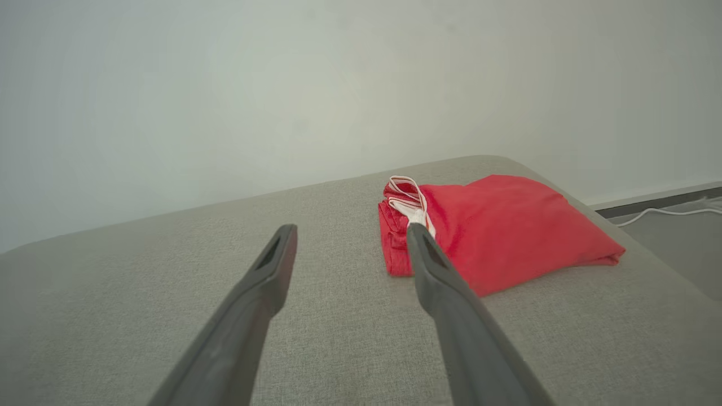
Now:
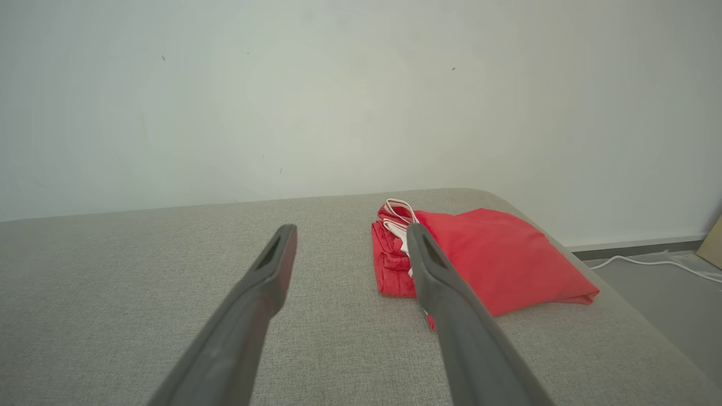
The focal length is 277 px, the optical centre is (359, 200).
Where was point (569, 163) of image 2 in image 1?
[588, 115]
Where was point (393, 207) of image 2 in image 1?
[398, 185]
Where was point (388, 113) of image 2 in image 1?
[387, 86]
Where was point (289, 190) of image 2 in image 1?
[297, 179]
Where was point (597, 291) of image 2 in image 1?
[623, 250]
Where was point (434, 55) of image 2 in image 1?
[428, 17]
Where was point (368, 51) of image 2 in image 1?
[358, 23]
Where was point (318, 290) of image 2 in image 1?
[327, 276]
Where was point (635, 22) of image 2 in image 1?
out of view
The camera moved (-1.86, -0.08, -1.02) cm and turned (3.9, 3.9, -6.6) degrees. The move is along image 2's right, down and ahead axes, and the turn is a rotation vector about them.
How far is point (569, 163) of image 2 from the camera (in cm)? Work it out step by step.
Same point in image 1: (588, 115)
Lens distortion: too large to triangulate
Estimated depth ≈ 65.4 cm
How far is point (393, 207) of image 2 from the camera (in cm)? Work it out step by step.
Same point in image 1: (398, 185)
Lens distortion: small
With the camera's turn undone = (398, 185) rotated by (-3.9, -3.9, 6.6) degrees = (379, 207)
Shift in x = 379 - 393 = -14 px
Pixels from centre = 379 - 359 = 20 px
Depth = (focal length * move right - pixels from centre * move ahead) / shift = (277 * (-1.86) - 20 * (-1.02)) / (-14) = (-515.22 - (-20.4)) / (-14) = -494.82 / (-14) = 35.3 cm
